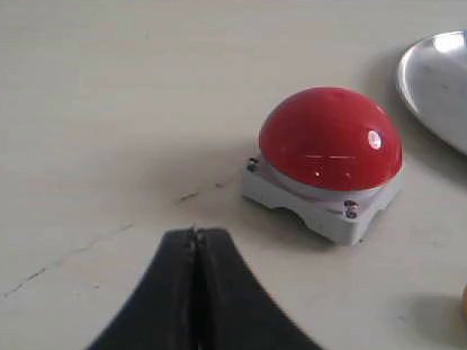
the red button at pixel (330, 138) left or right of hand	right
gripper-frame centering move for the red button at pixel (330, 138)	right 8.0 cm, down 4.8 cm
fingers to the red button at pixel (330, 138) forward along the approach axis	19.3 cm
